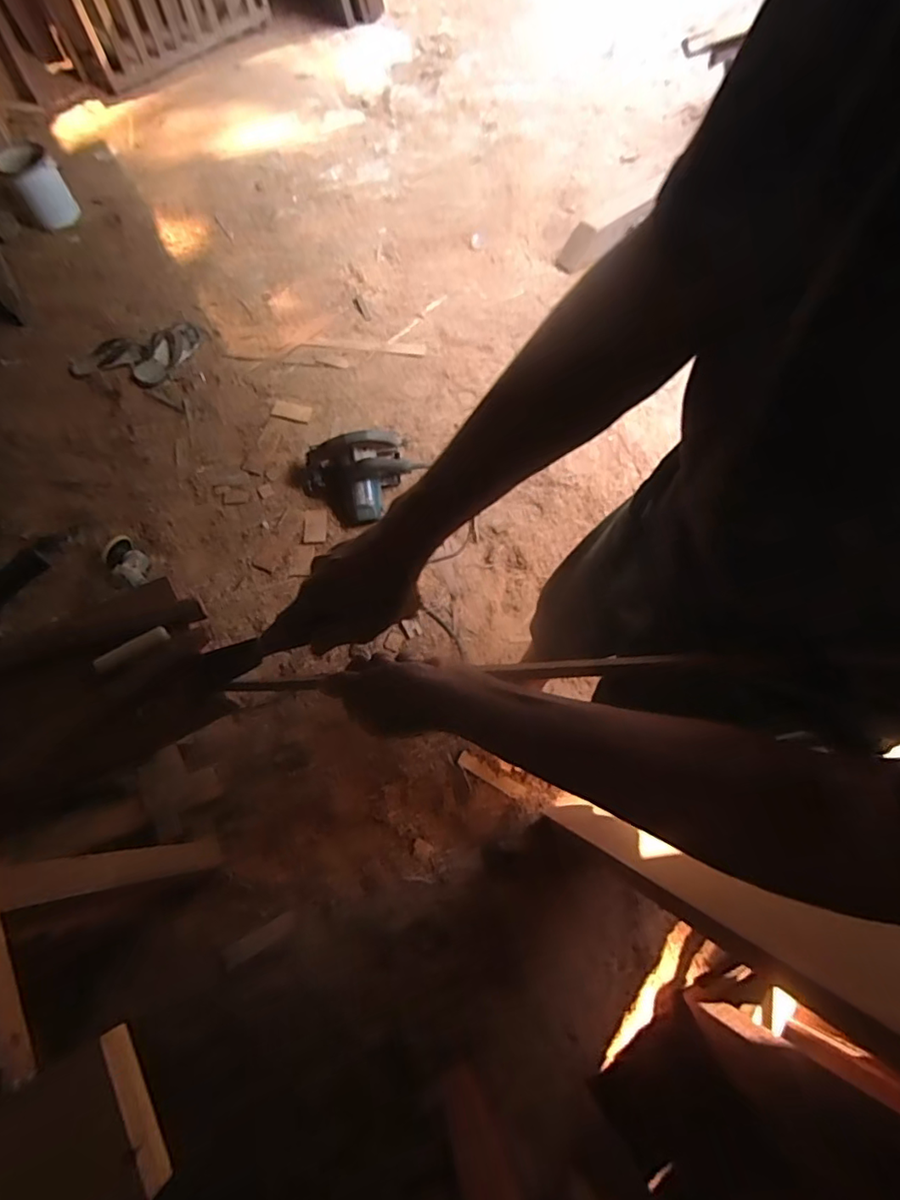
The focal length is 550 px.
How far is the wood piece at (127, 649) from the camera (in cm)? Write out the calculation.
Endpoints: (94, 671), (168, 632)
Physical span ≈ 8.1 cm
Apparent span = √((168 - 94)² + (671 - 632)²) = 84 px
Depth = focal length × physical span / apparent span = 550 × 8.1 / 84 = 53.0 cm
